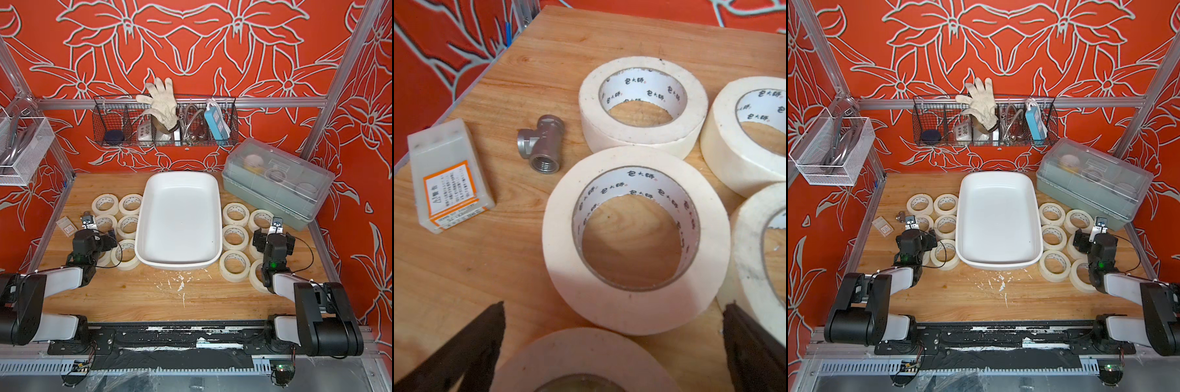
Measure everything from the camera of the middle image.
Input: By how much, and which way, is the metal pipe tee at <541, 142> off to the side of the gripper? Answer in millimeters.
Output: About 59 millimeters to the left, I think.
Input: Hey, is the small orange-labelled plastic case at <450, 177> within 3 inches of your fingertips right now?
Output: No.
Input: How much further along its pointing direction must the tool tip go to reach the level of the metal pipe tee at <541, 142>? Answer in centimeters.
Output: 12.5 centimeters forward.
